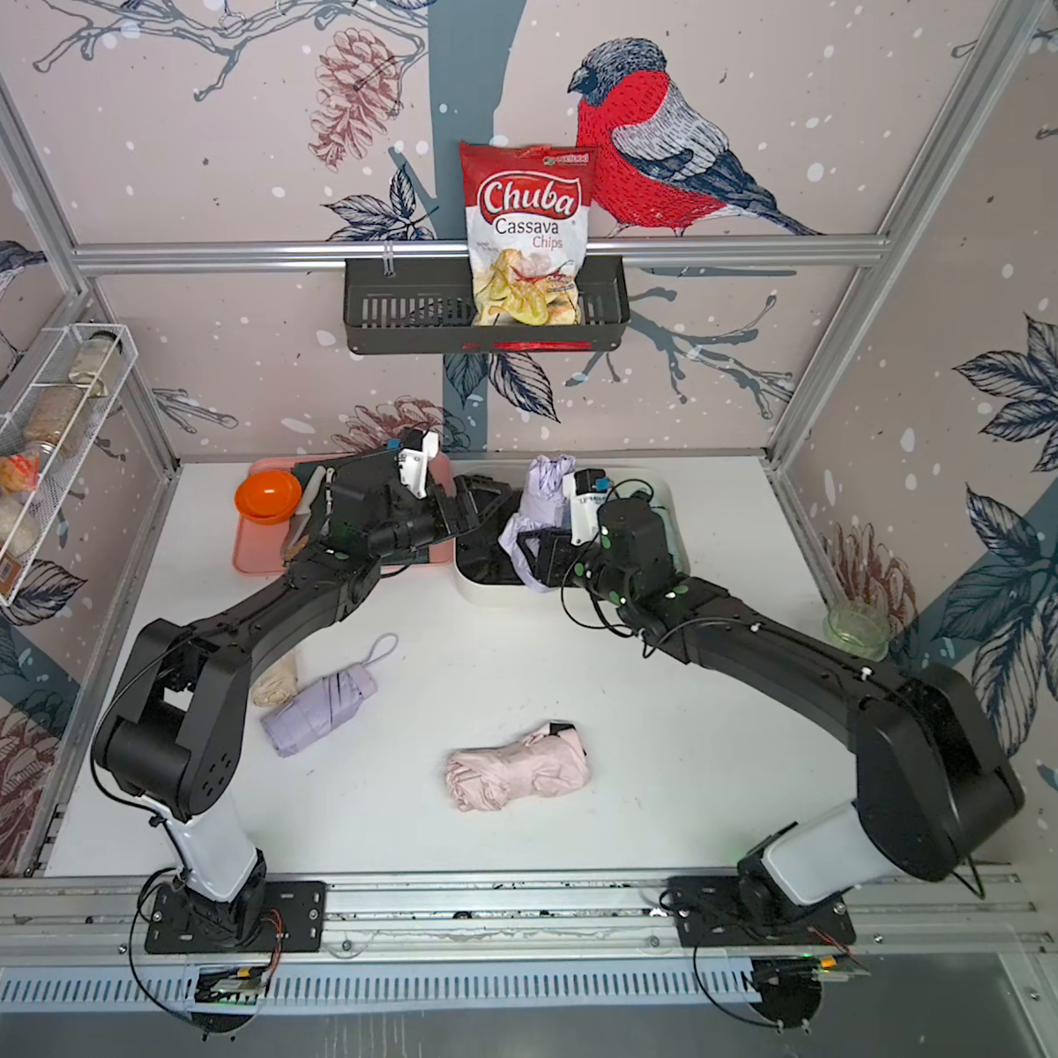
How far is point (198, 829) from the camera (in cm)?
53.8
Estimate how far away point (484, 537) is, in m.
0.984
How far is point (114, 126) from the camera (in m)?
0.820
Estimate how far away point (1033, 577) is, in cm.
74.3
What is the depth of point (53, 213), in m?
0.887
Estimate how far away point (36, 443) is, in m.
0.764
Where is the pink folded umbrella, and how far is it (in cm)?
(554, 759), 81.4 cm
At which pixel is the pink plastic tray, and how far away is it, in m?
(261, 463), 1.209 m
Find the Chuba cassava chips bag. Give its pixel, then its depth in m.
(529, 207), 0.828 m
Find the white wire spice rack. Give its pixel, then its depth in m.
(27, 456), 0.714 m
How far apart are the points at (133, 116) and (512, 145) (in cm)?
49.2
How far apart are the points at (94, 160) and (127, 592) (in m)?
0.663
